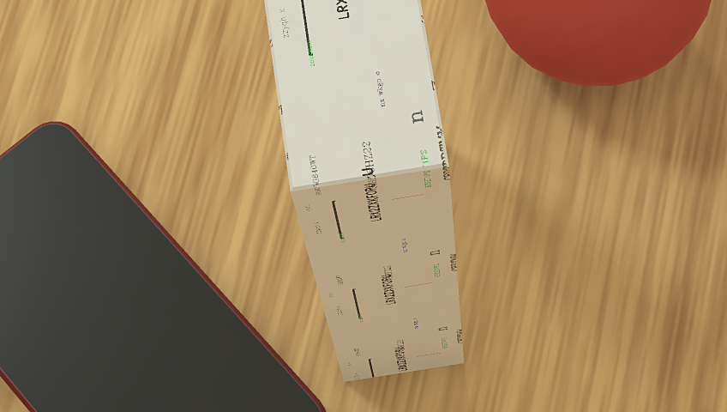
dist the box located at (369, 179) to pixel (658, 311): 8 inches.
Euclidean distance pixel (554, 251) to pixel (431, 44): 4 inches.
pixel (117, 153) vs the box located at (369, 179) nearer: The box located at (369, 179).
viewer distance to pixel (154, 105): 27 inches.
